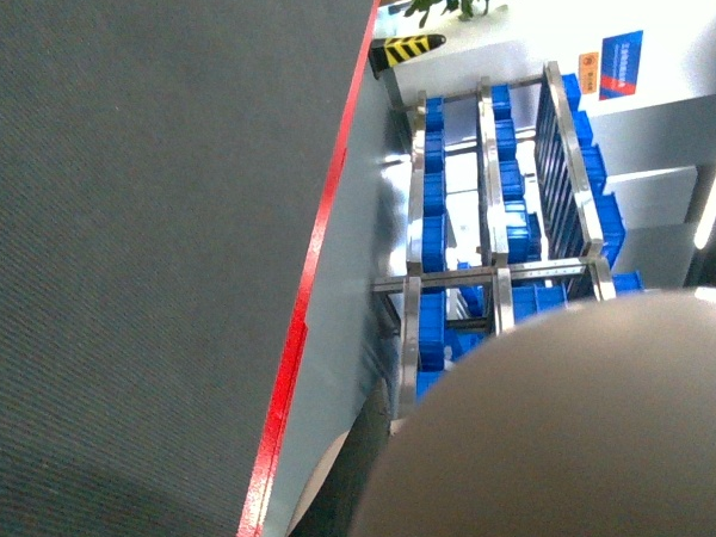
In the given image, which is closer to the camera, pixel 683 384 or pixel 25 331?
pixel 683 384

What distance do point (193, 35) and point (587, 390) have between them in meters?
0.35

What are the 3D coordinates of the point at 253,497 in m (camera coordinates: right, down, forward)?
(-0.069, 0.153, 0.320)

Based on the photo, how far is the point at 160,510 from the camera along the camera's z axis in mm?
243

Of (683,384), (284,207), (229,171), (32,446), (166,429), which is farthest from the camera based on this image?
(284,207)

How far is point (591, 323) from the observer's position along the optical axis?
0.07 m

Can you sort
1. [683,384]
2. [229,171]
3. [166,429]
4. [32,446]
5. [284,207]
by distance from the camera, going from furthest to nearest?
[284,207] → [229,171] → [166,429] → [32,446] → [683,384]

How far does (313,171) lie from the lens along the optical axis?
19.38 inches

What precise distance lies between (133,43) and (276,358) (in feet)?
0.74

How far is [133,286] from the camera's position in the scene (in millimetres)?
246

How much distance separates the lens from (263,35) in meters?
0.43

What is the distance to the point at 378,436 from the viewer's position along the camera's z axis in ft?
0.33

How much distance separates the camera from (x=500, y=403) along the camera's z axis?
0.231 feet

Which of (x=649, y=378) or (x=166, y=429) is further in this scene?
(x=166, y=429)

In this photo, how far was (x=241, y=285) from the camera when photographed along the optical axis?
1.111 feet

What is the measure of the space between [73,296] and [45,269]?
0.054 feet

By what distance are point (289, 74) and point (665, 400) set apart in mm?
473

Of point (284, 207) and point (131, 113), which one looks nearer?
point (131, 113)

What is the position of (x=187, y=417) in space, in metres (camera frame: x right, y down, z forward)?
(-0.095, 0.083, 0.270)

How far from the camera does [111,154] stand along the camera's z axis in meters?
0.24

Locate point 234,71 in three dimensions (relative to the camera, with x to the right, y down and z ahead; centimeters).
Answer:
(-9.4, -15.2, 37.2)

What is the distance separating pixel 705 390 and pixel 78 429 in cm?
22.6

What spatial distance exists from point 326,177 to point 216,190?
8.46 inches
